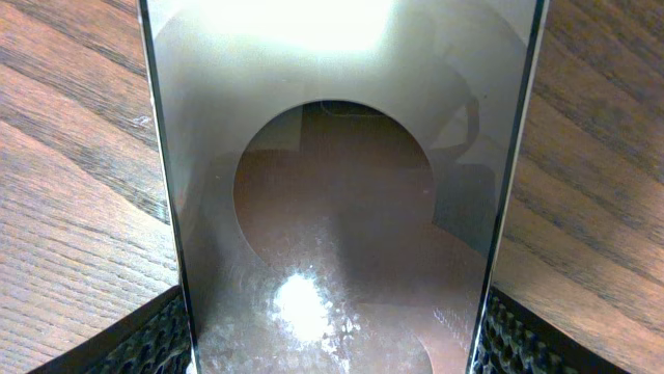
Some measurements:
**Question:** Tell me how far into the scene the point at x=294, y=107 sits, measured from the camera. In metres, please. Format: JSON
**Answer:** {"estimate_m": 0.075}

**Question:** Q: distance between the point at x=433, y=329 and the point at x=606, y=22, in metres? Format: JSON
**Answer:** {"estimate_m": 0.083}

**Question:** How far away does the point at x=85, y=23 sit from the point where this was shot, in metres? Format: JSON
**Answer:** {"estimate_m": 0.071}

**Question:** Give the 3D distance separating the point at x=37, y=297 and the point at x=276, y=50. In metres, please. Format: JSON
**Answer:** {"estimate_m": 0.098}

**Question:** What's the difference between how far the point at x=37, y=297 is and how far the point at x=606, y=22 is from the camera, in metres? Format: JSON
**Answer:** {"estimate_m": 0.025}

